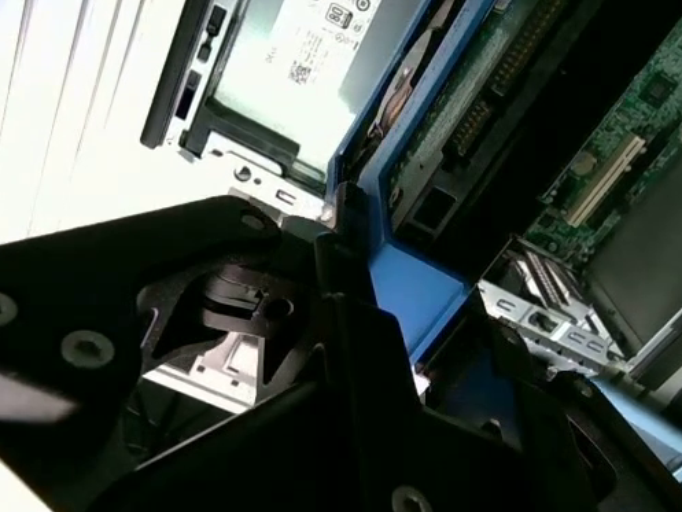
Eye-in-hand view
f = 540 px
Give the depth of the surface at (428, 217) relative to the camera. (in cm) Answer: About 12.7 cm
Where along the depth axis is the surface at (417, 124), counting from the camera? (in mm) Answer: About 155 mm
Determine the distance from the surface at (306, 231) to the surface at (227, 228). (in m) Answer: About 0.027 m
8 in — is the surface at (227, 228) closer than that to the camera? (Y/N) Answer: Y
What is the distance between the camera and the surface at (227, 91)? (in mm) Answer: About 294 mm
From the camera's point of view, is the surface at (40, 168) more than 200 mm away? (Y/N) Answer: Y
